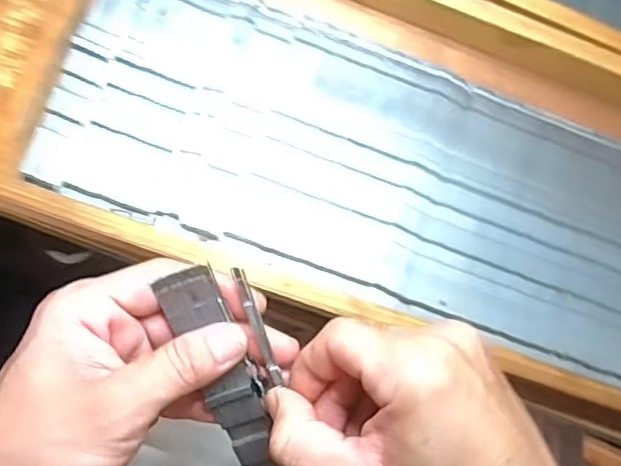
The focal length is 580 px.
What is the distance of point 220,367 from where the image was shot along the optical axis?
9.67 inches

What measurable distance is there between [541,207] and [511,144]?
4.2cm

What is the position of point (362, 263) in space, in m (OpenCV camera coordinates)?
(0.029, 0.019, 0.325)

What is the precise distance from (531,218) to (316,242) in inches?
5.15

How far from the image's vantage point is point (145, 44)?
1.085 feet

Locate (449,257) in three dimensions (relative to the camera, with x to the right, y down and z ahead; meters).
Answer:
(0.080, 0.016, 0.333)

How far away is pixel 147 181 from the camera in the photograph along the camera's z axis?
1.033 ft

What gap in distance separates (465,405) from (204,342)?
0.362ft

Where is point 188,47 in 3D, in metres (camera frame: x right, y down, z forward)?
(-0.069, -0.103, 0.336)

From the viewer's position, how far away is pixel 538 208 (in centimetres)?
35.0

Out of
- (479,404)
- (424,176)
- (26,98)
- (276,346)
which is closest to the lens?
(479,404)

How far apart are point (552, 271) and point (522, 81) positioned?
12.1 centimetres

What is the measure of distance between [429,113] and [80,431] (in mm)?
255

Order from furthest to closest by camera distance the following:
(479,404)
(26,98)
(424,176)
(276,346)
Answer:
(424,176), (26,98), (276,346), (479,404)

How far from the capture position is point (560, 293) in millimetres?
342

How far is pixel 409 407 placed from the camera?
20.0 centimetres

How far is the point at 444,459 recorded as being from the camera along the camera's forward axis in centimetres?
19.8

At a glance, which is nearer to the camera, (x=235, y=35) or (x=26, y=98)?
(x=26, y=98)

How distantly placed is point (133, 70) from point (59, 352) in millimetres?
169

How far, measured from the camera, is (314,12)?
1.164 feet

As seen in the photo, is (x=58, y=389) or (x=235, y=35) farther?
(x=235, y=35)

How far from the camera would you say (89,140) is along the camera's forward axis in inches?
12.38

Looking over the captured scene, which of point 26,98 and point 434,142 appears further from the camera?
point 434,142
